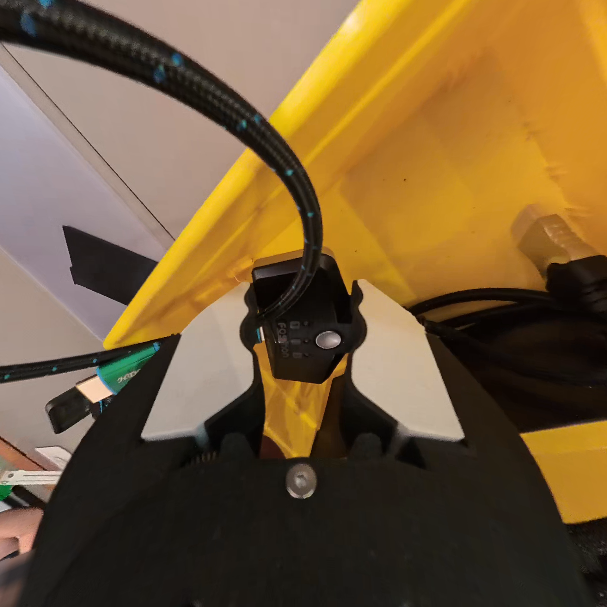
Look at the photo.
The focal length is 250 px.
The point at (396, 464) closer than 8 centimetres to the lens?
yes
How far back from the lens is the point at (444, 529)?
4.3 centimetres
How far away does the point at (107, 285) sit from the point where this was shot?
28.4 centimetres
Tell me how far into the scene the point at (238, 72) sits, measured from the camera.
14.1 centimetres
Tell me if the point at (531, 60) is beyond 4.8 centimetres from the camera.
yes
